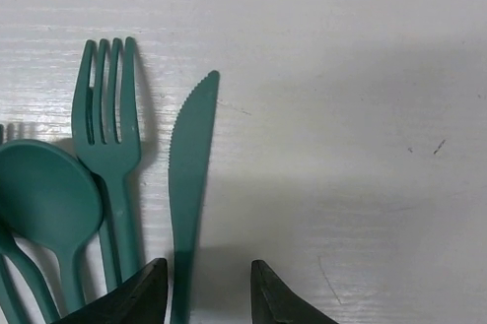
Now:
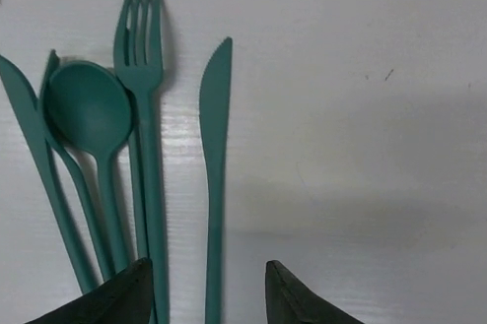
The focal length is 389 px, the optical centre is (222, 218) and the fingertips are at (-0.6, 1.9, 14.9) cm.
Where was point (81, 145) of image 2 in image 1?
[37, 239]
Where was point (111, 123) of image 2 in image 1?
[75, 214]
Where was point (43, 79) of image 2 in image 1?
out of view
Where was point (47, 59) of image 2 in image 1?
out of view
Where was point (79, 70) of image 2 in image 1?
[27, 151]
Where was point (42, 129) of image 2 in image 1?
out of view
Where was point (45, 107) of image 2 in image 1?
out of view
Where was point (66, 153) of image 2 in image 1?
[18, 248]
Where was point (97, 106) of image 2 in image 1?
[55, 195]
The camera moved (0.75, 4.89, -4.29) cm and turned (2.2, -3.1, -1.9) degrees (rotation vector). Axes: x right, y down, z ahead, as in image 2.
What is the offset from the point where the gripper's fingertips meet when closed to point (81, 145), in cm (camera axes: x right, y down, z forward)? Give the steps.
Same point in image 1: (37, 239)
Lens distortion: small
Corrected for the turn = (37, 239) rotated by (-2.2, 3.1, 1.9) degrees = (61, 248)
Shift in y = 248 - 145 = 103 px
Pixels from centre = 248 - 218 = 30 px
Depth = (focal length * move down - pixels from centre * move ahead) / shift = (389 * 4.89 - 30 * (-4.29)) / 103 = (1902.21 - (-128.7)) / 103 = 2030.91 / 103 = 19.7 cm
Right of the camera = (x - centre x) * depth / focal length = (81 - 222) * 19.7 / 389 = -7.1 cm
Down from the camera = (y - centre y) * depth / focal length = (145 - 218) * 19.7 / 389 = -3.7 cm
Offset = (right, down, depth) - fingertips = (-7.1, -3.7, 19.7) - (-0.6, 1.9, 14.9) = (-6.5, -5.6, 4.8) cm
Between the fingers? no
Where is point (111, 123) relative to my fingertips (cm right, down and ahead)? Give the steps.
Same point in image 1: (75, 214)
Lens distortion: small
Corrected for the turn = (75, 214) rotated by (-2.2, 3.1, 1.9) degrees = (99, 224)
Shift in y = 224 - 123 = 101 px
Pixels from centre = 224 - 218 = 6 px
Depth = (focal length * move down - pixels from centre * move ahead) / shift = (389 * 4.89 - 6 * (-4.29)) / 101 = (1902.21 - (-25.74)) / 101 = 1927.95 / 101 = 19.1 cm
Right of the camera = (x - centre x) * depth / focal length = (111 - 222) * 19.1 / 389 = -5.5 cm
Down from the camera = (y - centre y) * depth / focal length = (123 - 218) * 19.1 / 389 = -4.7 cm
Offset = (right, down, depth) - fingertips = (-5.5, -4.7, 19.1) - (-0.6, 1.9, 14.9) = (-4.9, -6.6, 4.2) cm
Between the fingers? no
